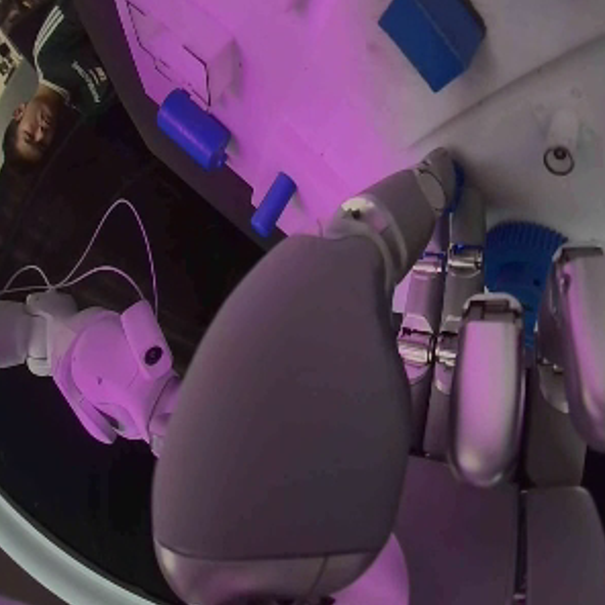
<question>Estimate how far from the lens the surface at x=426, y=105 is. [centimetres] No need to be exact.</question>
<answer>Approximately 8 centimetres.</answer>
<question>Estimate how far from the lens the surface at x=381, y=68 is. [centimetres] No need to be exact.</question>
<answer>Approximately 8 centimetres.</answer>
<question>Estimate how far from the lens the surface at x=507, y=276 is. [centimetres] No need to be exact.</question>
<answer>Approximately 10 centimetres.</answer>
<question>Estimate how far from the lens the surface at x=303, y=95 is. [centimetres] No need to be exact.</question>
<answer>Approximately 13 centimetres.</answer>
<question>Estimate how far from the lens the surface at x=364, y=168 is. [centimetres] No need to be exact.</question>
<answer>Approximately 14 centimetres.</answer>
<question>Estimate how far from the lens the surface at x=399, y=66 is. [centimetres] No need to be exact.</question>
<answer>Approximately 8 centimetres.</answer>
